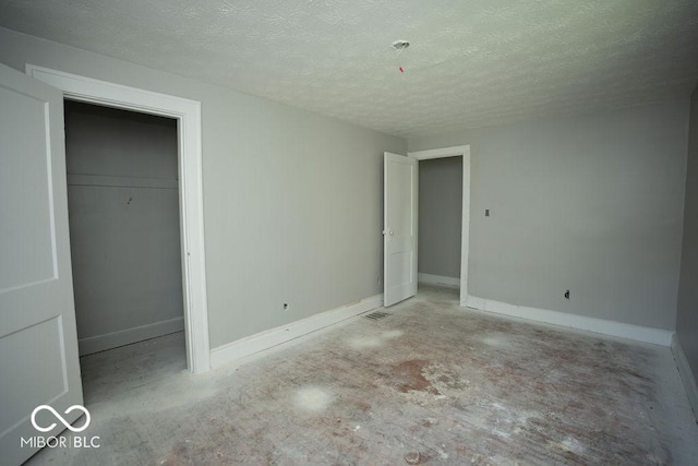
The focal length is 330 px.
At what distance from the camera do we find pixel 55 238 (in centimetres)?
205

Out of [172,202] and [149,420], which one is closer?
[149,420]

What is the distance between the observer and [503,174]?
4391 millimetres

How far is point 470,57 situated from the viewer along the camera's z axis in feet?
7.72

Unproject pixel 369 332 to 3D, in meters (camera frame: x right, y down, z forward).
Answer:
(0.23, 1.15, 3.83)

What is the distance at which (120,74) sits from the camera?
2.40m

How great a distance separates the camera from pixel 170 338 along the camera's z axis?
3.69m

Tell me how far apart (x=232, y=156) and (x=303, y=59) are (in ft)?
3.74

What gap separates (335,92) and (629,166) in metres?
3.25

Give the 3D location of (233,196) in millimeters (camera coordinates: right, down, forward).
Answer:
(-1074, -336, 3082)

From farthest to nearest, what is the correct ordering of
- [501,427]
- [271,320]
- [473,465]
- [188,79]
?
1. [271,320]
2. [188,79]
3. [501,427]
4. [473,465]

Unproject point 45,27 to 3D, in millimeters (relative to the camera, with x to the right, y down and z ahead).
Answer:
(-1806, -1219, 1963)

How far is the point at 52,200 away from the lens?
204cm

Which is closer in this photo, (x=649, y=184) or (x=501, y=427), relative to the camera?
(x=501, y=427)

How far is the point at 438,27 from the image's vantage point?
1960mm

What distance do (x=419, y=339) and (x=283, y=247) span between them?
5.87ft

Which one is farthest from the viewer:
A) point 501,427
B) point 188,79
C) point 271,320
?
point 271,320

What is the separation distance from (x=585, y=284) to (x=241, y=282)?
3855mm

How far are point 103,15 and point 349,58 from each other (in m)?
1.47

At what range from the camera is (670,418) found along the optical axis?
88.3 inches

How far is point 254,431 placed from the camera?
2123 millimetres

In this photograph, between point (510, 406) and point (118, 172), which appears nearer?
point (510, 406)

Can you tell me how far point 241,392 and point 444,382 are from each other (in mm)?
1628
